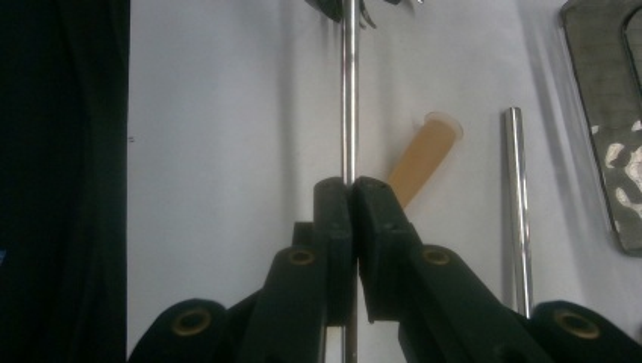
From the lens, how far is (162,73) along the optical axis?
16.5cm

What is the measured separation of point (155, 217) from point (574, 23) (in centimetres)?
24.8

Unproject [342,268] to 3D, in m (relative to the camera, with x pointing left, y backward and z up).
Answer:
(-0.005, -0.074, -0.019)

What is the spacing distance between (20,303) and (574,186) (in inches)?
11.42

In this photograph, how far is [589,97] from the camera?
0.180m

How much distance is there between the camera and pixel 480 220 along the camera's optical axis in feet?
0.553

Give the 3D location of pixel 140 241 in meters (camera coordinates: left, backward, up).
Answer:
(0.082, -0.149, -0.027)

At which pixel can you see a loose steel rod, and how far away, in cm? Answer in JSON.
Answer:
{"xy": [517, 204], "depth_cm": 17.2}

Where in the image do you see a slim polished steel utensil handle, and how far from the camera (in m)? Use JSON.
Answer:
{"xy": [349, 91], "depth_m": 0.096}

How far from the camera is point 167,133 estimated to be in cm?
16.0

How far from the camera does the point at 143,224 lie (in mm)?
151

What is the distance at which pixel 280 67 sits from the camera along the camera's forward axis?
17.3cm

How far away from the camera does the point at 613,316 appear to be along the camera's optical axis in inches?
6.56

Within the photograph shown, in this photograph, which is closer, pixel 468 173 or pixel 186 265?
pixel 186 265

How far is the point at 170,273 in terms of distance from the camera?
0.148 meters

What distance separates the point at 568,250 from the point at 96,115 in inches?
10.81

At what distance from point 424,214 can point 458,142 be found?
0.143ft

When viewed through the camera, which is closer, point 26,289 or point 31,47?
point 26,289
